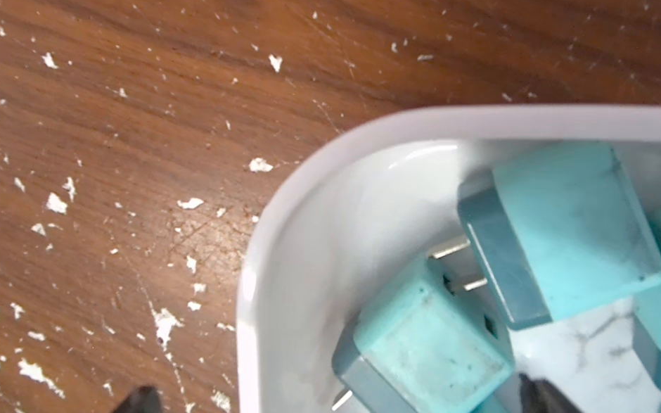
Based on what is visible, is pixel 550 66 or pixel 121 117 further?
pixel 121 117

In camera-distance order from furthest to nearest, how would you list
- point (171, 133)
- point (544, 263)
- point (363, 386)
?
point (171, 133), point (363, 386), point (544, 263)

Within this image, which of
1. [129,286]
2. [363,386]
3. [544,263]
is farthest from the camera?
[129,286]

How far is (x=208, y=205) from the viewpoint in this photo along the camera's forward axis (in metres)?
0.19

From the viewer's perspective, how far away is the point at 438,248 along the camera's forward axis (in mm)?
161

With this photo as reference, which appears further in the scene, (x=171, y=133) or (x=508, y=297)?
(x=171, y=133)

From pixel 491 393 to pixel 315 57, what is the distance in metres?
0.12

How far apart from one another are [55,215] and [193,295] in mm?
70

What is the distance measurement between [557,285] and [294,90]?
0.10 metres

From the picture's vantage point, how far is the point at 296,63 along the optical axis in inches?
6.45

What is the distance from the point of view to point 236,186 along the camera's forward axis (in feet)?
0.60

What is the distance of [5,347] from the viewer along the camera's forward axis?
0.777ft

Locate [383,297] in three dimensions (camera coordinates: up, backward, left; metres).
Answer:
(-0.028, -0.166, -0.018)

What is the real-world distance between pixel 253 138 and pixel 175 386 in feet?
0.37

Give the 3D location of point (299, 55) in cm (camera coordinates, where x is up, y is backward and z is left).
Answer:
(5.0, -16.3, 1.1)

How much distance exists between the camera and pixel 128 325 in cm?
21.5

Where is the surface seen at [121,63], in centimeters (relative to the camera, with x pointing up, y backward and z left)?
(5.2, -17.8, 8.2)

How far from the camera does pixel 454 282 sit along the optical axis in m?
0.16

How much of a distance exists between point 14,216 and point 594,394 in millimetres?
244

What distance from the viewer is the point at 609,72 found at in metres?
0.14

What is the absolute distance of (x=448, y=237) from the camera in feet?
0.55

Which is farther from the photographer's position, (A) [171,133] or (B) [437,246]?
(A) [171,133]

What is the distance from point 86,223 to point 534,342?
0.599ft
